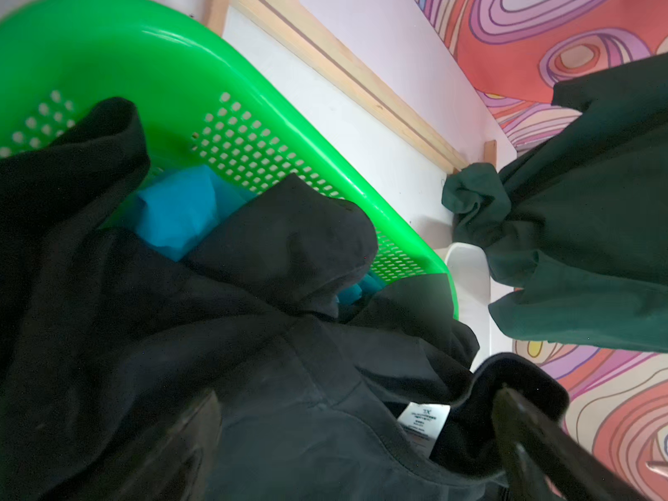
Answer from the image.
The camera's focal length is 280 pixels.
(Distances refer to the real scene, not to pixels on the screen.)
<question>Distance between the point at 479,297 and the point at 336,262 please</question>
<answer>40 cm</answer>
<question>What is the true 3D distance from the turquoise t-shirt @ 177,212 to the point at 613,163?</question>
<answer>57 cm</answer>
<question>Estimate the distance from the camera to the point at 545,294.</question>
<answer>34 cm</answer>
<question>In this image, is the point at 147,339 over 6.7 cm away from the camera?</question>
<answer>yes</answer>
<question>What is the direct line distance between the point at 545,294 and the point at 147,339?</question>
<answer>41 cm</answer>
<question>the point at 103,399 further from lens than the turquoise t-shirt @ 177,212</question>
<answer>no</answer>
